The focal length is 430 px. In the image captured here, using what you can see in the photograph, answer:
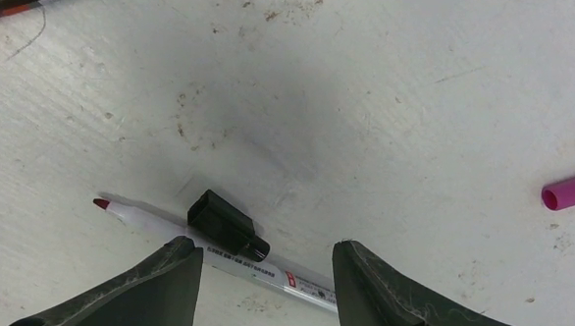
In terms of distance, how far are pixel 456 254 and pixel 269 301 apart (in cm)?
9.0

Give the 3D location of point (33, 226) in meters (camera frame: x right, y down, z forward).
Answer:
(-0.094, 0.023, 0.152)

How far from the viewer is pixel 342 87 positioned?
0.16 meters

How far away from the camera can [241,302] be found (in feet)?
0.61

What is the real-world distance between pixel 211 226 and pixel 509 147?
0.416 ft

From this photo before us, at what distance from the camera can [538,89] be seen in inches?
6.78

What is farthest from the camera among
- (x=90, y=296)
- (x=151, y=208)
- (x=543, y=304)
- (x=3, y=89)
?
(x=543, y=304)

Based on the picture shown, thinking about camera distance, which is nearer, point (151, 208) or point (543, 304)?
point (151, 208)

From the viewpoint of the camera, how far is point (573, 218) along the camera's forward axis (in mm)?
205

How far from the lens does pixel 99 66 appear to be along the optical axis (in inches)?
5.35

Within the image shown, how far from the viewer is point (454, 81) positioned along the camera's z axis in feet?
0.54

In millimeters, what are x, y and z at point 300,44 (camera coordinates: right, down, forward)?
(4, -40, 146)

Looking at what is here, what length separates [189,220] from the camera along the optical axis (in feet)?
0.52

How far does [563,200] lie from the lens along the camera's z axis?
0.19 meters

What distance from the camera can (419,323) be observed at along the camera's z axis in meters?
0.07

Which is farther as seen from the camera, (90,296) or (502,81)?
(502,81)

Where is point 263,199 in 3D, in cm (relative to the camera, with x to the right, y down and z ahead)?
(-1.0, 1.5, 16.7)

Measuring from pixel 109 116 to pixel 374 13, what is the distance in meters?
0.10

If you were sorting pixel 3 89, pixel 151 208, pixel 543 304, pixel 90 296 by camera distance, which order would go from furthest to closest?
pixel 543 304, pixel 151 208, pixel 3 89, pixel 90 296

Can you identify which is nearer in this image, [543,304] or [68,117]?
[68,117]

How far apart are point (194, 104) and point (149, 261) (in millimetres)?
59

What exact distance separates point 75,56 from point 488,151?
0.523 feet

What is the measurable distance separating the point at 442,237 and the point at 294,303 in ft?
0.24
